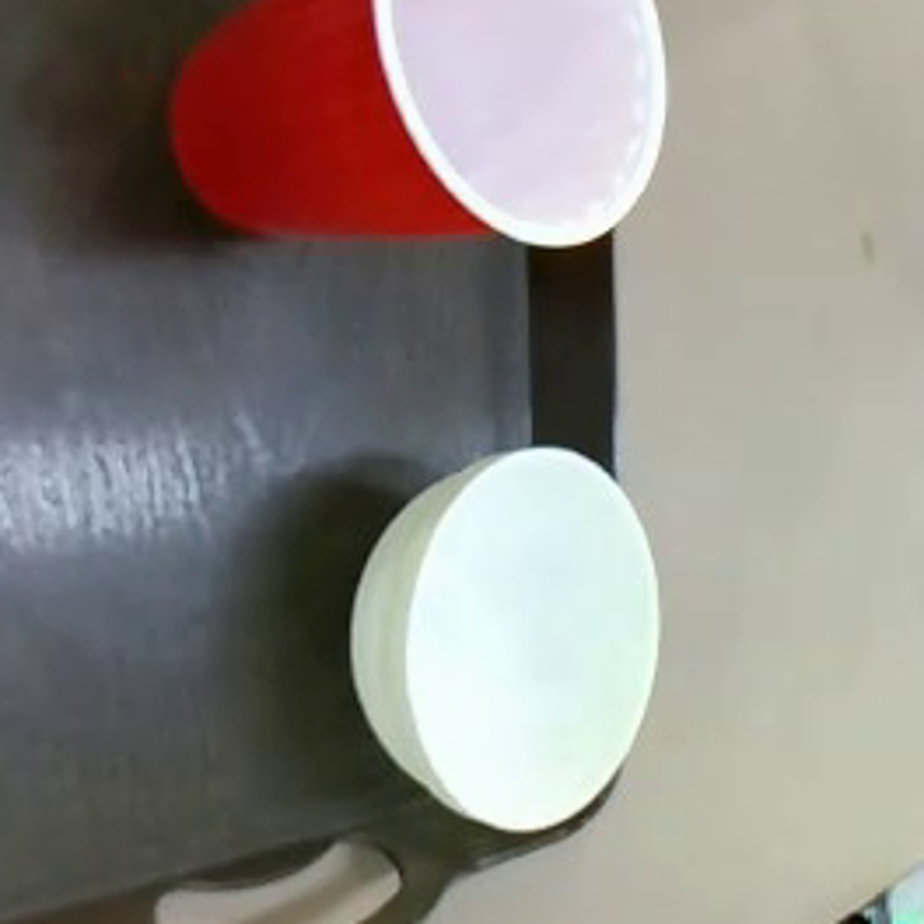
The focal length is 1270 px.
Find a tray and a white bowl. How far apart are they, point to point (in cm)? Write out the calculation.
Tray: pixel (33, 498), depth ≈ 31.6 cm
White bowl: pixel (509, 638), depth ≈ 38.1 cm
Offset in the image plane ≈ 13.0 cm
Depth offset = 38.1 - 31.6 = 6.5 cm
Straight-line distance = sqrt(offset in the image plane^2 + depth offset^2) = sqrt(13.0^2 + 6.5^2) = 14.5 cm
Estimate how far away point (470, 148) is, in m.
0.320
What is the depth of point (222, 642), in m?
0.372
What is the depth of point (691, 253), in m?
0.543
